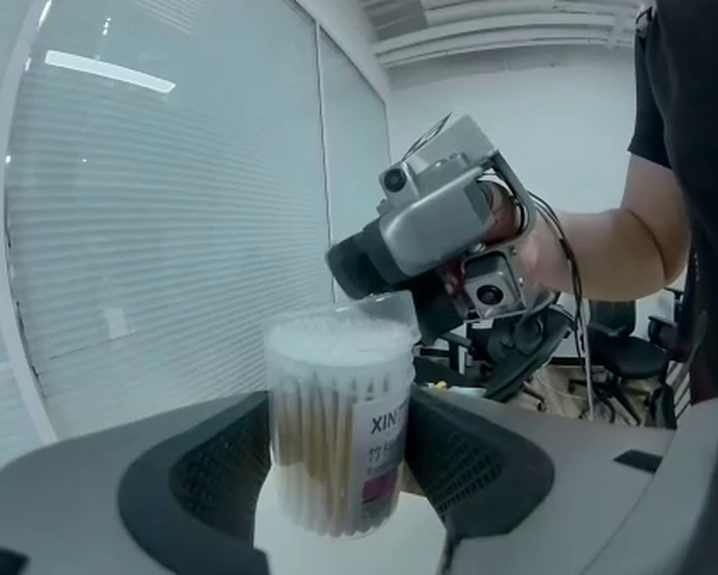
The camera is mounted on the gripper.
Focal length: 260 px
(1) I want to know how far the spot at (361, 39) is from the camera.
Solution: 52.9 inches
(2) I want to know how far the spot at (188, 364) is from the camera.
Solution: 21.5 inches
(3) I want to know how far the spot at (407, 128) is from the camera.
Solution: 74.8 inches
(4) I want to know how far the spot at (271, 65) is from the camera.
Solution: 27.2 inches
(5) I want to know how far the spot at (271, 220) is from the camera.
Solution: 30.8 inches
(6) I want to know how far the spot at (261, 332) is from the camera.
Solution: 30.5 inches
